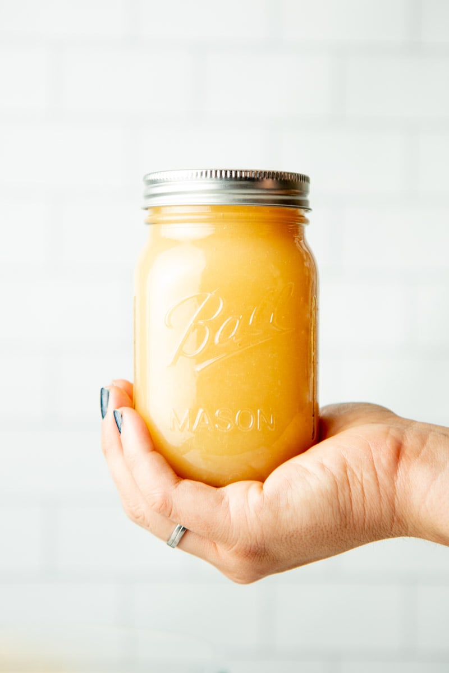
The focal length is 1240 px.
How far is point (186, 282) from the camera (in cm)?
66.3
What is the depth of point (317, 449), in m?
0.69
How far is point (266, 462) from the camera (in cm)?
68.3
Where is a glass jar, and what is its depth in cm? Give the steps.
Location: (225, 323)
Edge pixels: (223, 169), (228, 482)
Apparent size = sqrt((228 - 223)^2 + (482 - 169)^2) = 313 px
True size ≈ 16.9 cm
Distance from the camera = focal length * true size / apparent size = 1240 * 16.9 / 313 = 67.0 cm
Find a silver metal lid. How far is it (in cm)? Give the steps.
Location: (225, 188)
Edge pixels: (145, 187), (307, 188)
Apparent size = sqrt((307 - 145)^2 + (188 - 187)^2) = 162 px
True size ≈ 8.8 cm
Distance from the camera = focal length * true size / apparent size = 1240 * 8.8 / 162 = 67.4 cm
